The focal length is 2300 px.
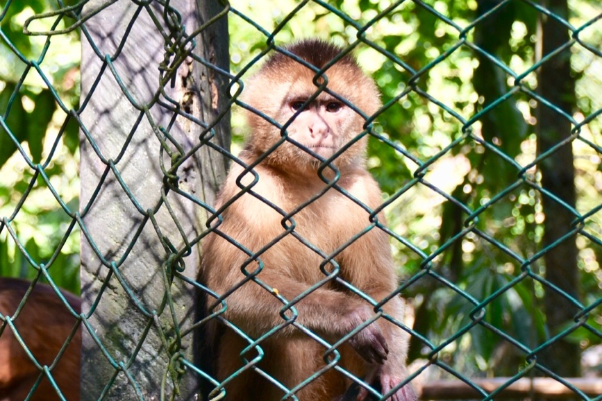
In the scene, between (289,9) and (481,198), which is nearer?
(481,198)

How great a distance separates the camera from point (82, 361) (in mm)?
3358

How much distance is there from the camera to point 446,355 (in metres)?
8.44

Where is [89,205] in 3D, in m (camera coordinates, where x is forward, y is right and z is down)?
(3.32, -0.31, 0.01)

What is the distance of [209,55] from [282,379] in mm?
1731

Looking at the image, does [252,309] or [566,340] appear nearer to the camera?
[252,309]

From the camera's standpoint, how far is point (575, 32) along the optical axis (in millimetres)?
2488

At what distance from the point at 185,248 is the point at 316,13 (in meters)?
7.57

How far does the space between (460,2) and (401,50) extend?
1.18 m

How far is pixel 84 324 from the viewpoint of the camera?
335 cm

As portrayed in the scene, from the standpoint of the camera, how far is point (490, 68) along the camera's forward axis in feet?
24.7

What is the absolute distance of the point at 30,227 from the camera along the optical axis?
10717mm

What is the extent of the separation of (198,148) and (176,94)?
101 millimetres

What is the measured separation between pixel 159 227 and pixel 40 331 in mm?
4241

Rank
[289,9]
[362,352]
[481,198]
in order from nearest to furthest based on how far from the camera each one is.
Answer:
[362,352] → [481,198] → [289,9]

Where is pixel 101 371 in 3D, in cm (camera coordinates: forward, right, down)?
(331, -29, 25)

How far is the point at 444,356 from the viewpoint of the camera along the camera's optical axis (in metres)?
8.48

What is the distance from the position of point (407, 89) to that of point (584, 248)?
30.9 feet

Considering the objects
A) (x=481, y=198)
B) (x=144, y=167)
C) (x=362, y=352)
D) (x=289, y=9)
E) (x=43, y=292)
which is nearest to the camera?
(x=144, y=167)

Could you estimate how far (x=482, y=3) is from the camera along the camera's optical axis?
7.33m

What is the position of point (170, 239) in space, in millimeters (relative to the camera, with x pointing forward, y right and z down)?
(3275, -186, 55)

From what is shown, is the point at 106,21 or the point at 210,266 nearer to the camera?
the point at 106,21

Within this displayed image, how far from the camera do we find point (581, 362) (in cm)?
943
